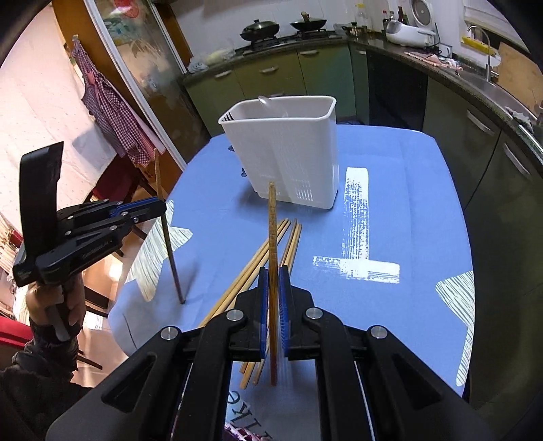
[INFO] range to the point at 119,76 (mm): 670
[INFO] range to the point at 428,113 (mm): 603
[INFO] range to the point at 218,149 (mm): 515
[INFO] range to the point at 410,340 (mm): 174
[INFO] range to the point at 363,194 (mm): 311
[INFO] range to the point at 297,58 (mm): 1142
